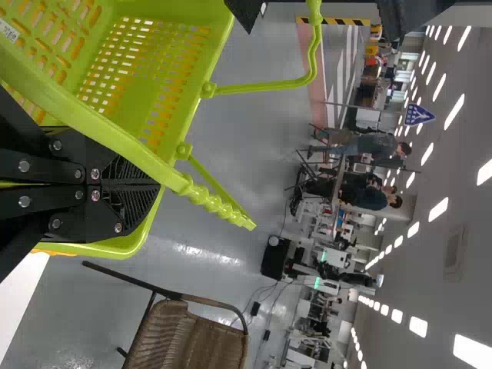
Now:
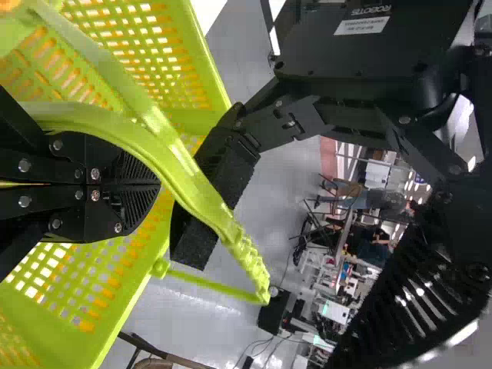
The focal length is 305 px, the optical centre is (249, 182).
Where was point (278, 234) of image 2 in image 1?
[274, 186]
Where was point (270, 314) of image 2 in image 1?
[273, 262]
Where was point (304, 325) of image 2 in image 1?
[306, 269]
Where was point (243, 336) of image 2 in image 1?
[249, 283]
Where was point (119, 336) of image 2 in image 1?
[134, 283]
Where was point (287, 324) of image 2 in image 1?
[289, 269]
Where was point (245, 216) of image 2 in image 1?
[241, 168]
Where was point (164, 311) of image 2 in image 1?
[172, 263]
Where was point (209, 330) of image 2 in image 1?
[217, 280]
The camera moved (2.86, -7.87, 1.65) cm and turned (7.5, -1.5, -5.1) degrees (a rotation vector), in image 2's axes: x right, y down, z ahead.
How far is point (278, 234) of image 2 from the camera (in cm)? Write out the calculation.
Same point in image 1: (274, 186)
Lens distortion: small
With the camera's turn undone = (274, 186) rotated by (-7.5, 1.5, 5.1) degrees = (280, 229)
Parallax in y = 229 - 234 = -5 px, too small to triangulate
Depth by eye: about 403.1 cm
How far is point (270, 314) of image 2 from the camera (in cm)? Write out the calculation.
Same point in image 1: (273, 262)
Lens distortion: small
With the camera's turn undone = (273, 262) rotated by (-7.5, 1.5, 5.1) degrees = (273, 309)
Parallax in y = 309 - 314 = -5 px, too small to triangulate
Depth by eye: about 405.7 cm
